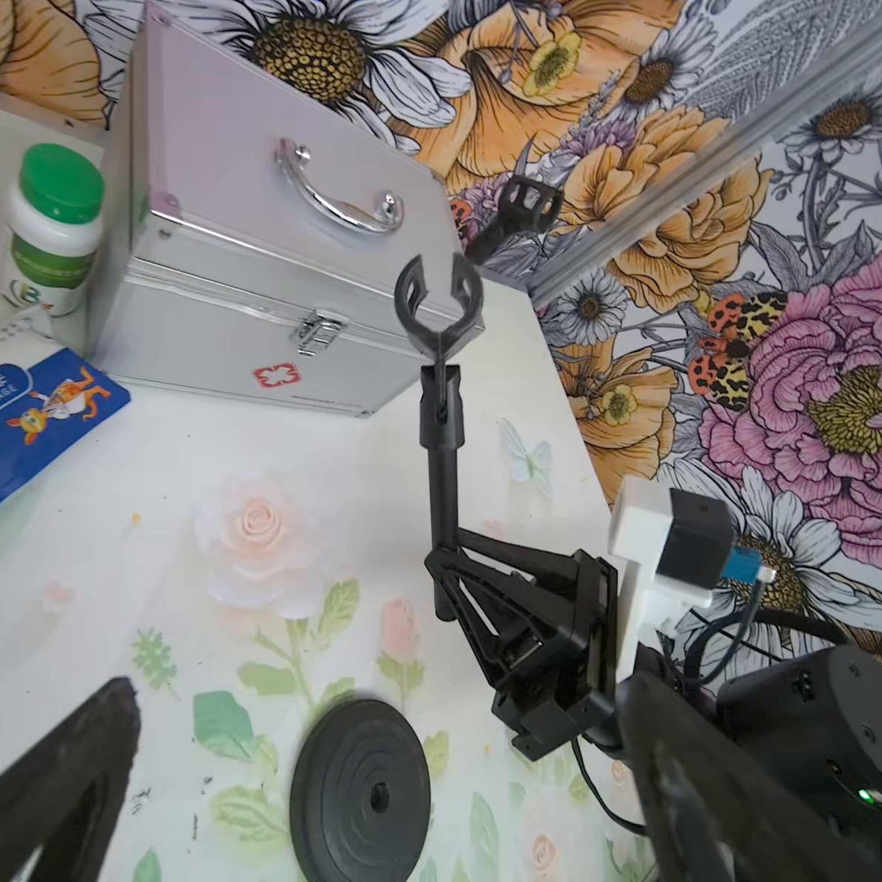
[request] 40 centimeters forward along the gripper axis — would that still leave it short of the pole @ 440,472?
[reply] no
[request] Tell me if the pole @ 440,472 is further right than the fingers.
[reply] yes
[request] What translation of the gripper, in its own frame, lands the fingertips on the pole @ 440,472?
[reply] 3.1 centimeters to the right, 6.3 centimeters down, 18.2 centimeters forward
